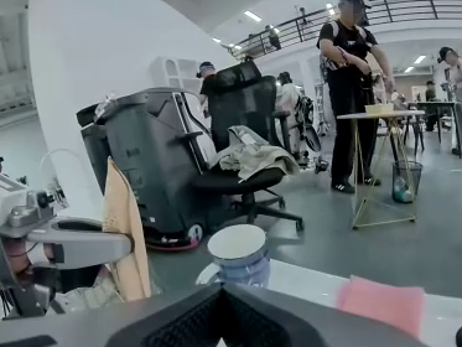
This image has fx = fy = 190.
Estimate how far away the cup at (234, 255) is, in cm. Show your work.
True size ≈ 6.7 cm
Endpoints: (212, 255), (268, 255)
Size in pixels = 268 - 212 = 56 px
Distance from the camera = focal length · true size / size in pixels = 190 · 6.7 / 56 = 22.7 cm
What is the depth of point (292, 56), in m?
4.479
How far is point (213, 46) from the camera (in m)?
3.143
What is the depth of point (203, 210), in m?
1.335
